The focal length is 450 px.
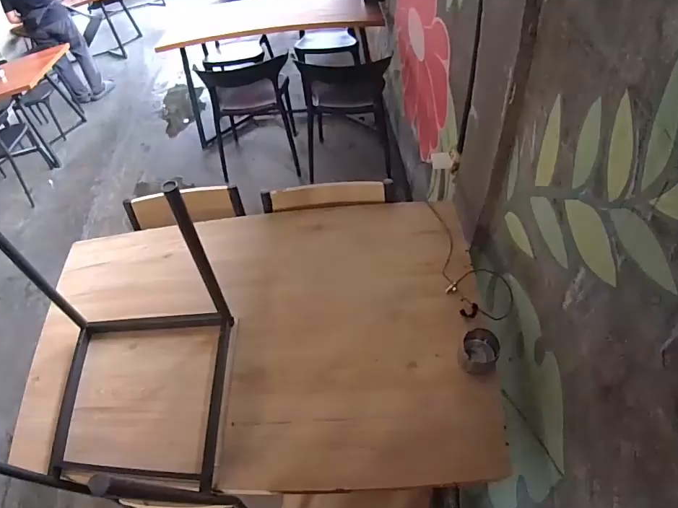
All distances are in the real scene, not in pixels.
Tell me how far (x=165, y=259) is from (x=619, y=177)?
103.4cm

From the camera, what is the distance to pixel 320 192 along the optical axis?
3.906 feet

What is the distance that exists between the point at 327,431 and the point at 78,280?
0.79m

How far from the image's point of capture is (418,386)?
82.0cm

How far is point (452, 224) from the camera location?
1.11 m

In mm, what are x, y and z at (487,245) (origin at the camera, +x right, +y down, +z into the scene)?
(388, -31, 1116)

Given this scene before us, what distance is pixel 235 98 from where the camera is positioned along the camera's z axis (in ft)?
7.13

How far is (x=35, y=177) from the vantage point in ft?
8.70

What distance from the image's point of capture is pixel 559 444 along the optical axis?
0.70 meters

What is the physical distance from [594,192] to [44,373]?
1199 mm

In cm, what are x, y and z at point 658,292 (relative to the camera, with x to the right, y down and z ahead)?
(41.7, 2.7, 46.4)

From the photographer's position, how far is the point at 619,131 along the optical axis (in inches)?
20.98

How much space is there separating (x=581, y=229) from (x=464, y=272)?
1.188 ft

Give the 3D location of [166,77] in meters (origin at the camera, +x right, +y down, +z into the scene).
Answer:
(-1.475, -1.667, 3.605)

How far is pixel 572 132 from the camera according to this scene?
0.67 meters

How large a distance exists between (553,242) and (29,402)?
1192mm

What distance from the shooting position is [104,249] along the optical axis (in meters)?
1.16
